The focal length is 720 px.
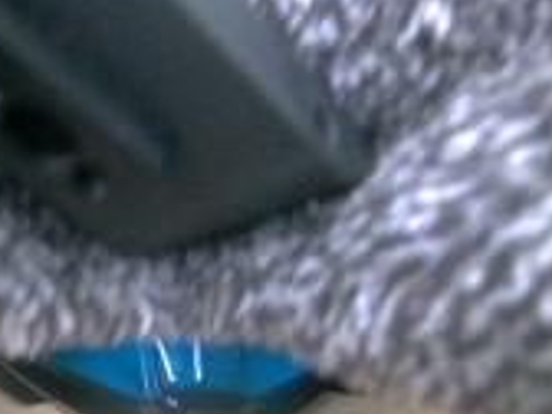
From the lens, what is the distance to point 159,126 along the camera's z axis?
0.04 meters

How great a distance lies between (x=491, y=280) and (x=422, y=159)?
10 millimetres

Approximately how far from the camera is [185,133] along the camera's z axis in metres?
0.04

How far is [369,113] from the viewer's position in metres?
0.05

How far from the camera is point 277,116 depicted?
0.05 m

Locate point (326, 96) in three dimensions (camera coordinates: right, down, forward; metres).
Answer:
(0.003, -0.008, 0.051)

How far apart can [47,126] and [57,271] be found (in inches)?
0.58

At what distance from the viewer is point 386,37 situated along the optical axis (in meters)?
0.05

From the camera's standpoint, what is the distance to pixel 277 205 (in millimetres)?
52

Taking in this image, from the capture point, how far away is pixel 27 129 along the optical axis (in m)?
0.04

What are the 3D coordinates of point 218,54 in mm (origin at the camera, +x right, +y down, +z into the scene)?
(-4, -9, 43)

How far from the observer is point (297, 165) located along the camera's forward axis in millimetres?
48

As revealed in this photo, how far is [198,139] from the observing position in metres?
0.04

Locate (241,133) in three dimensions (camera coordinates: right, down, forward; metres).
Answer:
(-0.002, -0.005, 0.046)
